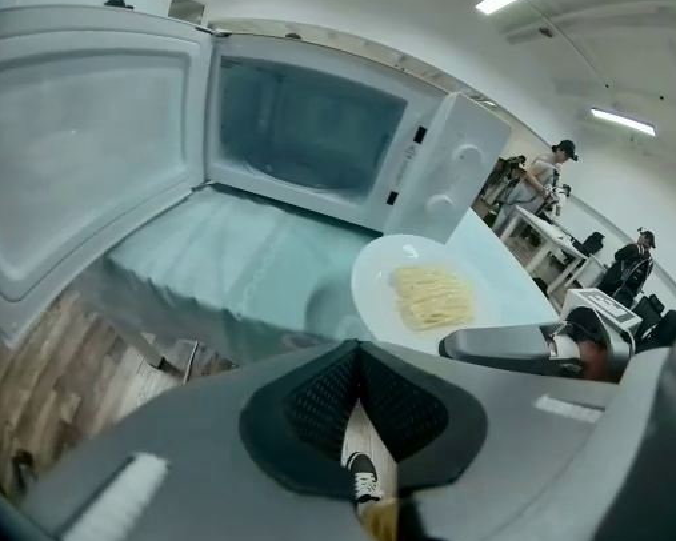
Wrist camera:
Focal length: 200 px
Q1. Tell me the distance between the camera and the spot at pixel (516, 112).
A1. 2185 mm

Q2. Taking depth into account, what's the distance between the spot at pixel (528, 215) and the spot at pixel (220, 233)?
A2. 2376 mm

Q3. Depth estimate for the spot at pixel (450, 213), please.
A3. 260 mm

